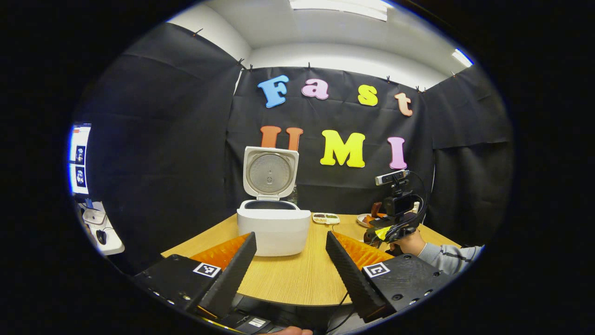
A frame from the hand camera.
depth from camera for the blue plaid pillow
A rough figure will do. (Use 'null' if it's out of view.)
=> null
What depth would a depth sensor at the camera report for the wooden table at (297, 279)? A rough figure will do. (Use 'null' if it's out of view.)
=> About 29 cm.
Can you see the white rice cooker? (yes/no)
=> Yes.
